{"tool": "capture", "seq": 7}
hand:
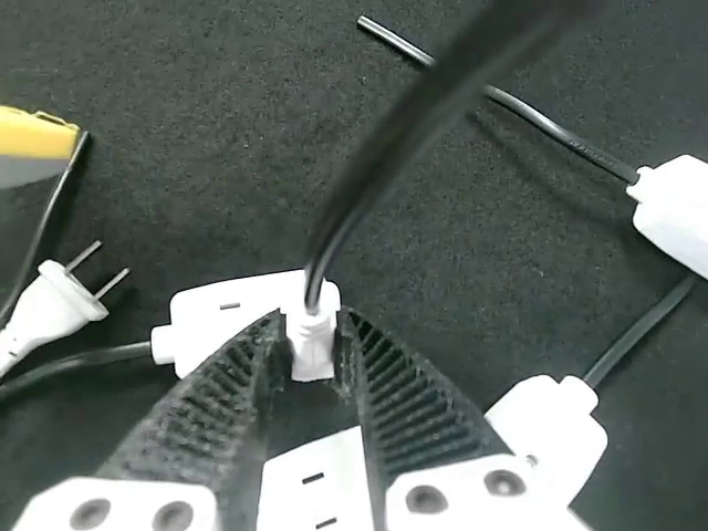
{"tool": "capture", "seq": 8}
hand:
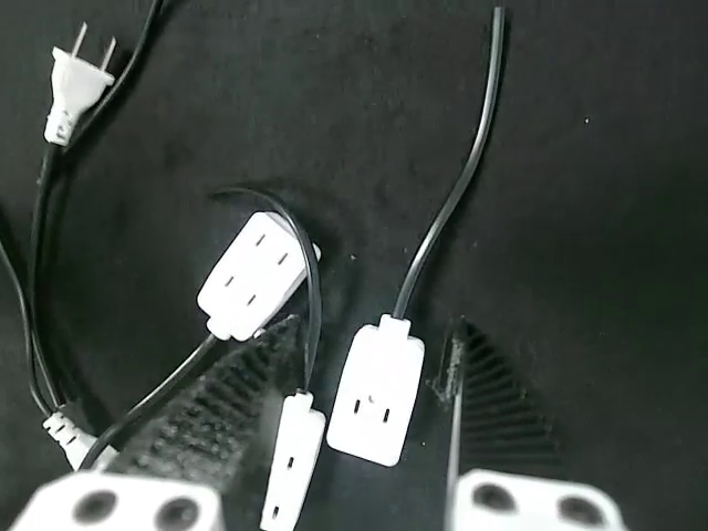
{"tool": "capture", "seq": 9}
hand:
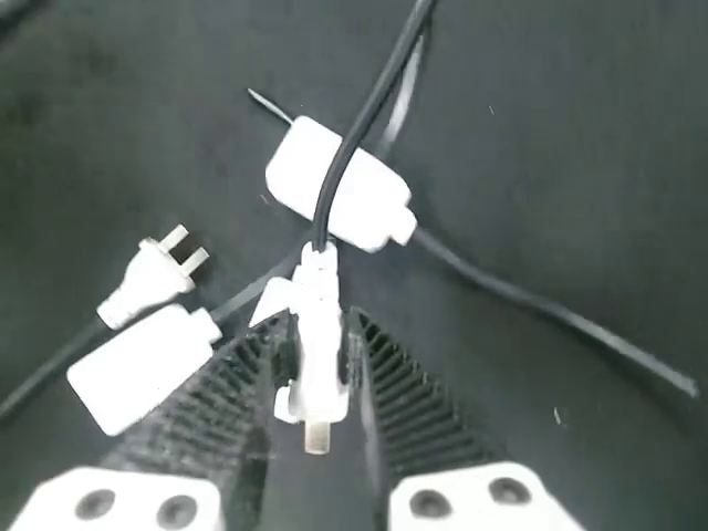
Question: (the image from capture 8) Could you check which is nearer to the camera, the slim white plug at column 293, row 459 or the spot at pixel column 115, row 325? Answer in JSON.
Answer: {"value": "slim white plug at column 293, row 459"}

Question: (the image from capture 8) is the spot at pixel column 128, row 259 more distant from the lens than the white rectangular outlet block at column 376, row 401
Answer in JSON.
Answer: {"value": true}

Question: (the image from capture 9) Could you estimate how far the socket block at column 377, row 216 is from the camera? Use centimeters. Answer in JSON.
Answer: {"value_cm": 18.7}

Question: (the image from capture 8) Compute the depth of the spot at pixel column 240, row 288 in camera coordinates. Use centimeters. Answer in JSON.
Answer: {"value_cm": 20.6}

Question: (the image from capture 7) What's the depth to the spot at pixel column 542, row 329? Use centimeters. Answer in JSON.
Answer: {"value_cm": 17.9}

